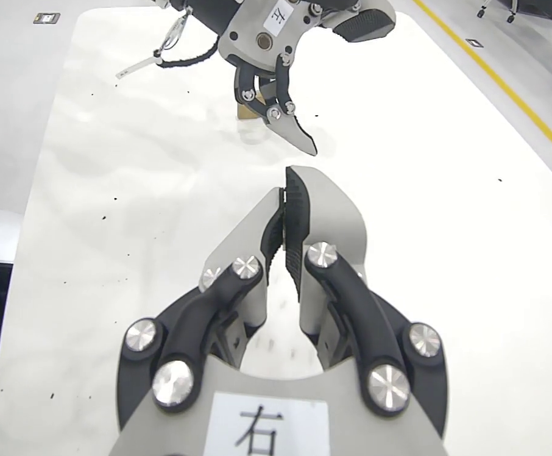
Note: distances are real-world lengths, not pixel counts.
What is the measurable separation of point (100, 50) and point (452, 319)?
0.53m

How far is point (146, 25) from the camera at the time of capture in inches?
16.03

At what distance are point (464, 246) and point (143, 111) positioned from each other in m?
0.38

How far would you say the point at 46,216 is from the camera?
25.2 cm

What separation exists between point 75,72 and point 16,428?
385mm

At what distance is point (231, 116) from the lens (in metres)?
0.33

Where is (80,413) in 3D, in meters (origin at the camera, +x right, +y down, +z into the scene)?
(-0.129, 0.123, 0.195)

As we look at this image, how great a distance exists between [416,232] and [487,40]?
303.5 cm

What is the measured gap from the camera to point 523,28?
8.077 feet

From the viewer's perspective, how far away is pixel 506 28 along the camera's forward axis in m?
2.40

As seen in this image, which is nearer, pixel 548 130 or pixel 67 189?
pixel 67 189

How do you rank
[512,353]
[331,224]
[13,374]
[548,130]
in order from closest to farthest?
[331,224], [13,374], [512,353], [548,130]

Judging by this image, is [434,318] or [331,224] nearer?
[331,224]

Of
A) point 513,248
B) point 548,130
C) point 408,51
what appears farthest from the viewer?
point 548,130

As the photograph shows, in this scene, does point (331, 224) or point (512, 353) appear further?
point (512, 353)

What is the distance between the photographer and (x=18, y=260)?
0.23 metres

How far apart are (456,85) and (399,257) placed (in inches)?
13.21

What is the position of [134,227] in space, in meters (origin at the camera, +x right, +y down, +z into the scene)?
(-0.125, -0.001, 0.257)

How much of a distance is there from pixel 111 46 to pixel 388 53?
43.5 centimetres

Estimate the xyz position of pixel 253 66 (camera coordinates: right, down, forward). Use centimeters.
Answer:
(-1.5, -11.9, 19.7)

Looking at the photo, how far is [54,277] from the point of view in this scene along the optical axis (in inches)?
9.09

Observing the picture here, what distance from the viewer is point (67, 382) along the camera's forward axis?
20.2 centimetres

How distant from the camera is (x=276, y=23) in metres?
0.18
